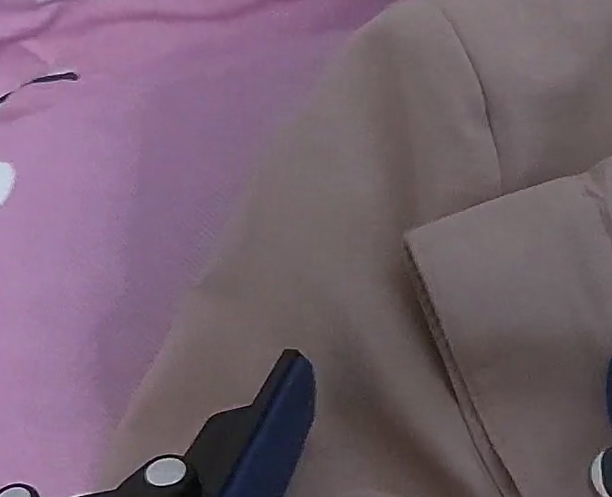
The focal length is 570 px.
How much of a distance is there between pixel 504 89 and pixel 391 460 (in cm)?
8.8

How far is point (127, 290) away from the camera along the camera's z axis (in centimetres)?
17.6

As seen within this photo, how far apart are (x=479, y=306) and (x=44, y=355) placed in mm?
144

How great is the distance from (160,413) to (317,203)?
0.199ft

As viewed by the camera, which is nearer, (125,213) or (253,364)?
(253,364)

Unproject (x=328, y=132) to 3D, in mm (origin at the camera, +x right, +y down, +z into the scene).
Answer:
(5, -28, 135)

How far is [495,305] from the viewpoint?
0.110 metres

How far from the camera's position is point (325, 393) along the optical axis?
0.392 feet

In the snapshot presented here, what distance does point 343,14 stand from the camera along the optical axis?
9.77 inches

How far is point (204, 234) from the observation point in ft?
0.578

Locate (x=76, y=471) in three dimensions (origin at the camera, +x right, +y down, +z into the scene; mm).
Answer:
(-74, 67, 155)

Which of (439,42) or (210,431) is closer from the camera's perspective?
(210,431)

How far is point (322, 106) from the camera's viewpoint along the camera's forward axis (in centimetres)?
13.8

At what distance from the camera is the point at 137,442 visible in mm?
121

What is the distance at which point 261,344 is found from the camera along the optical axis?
12.5 cm

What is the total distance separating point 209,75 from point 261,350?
5.03 inches

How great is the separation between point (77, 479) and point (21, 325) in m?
0.061

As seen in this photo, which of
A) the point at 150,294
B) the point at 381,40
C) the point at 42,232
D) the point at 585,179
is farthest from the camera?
the point at 42,232

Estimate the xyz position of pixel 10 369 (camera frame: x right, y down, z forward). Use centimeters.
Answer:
(-10.7, 4.3, 17.9)

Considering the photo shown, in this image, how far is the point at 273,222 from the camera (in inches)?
5.26

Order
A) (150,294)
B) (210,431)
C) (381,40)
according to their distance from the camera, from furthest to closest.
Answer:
1. (150,294)
2. (381,40)
3. (210,431)

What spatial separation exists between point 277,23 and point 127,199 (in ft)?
0.393

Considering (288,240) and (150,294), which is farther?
(150,294)
